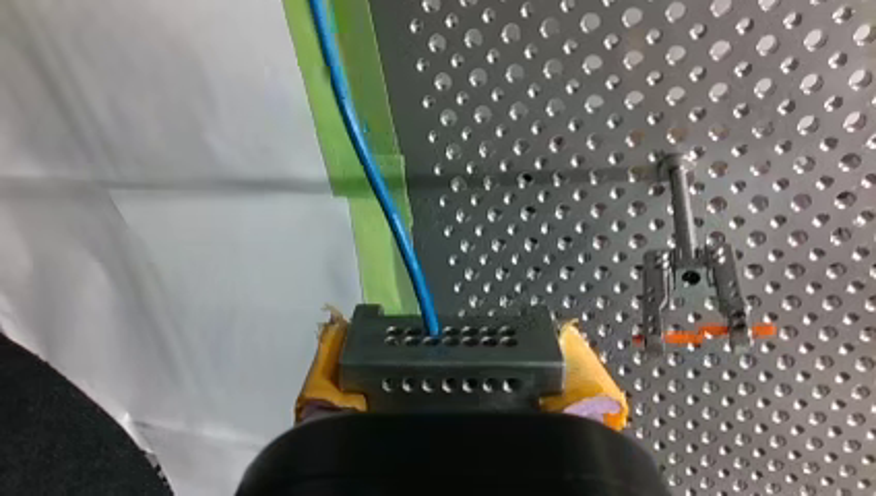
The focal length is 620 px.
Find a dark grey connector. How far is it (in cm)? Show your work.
Location: (451, 346)
Edges: (339, 358), (560, 358)
Span in pixels = 560 - 339 = 221 px
True span ~ 4.3 cm
Distance = focal length * true span / span in pixels = 620 * 4.3 / 221 = 12.1 cm
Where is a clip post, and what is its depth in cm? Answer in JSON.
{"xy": [682, 209], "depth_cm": 27.7}
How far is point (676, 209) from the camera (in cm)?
28.0
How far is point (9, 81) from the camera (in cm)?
44.0
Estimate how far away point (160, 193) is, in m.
0.443
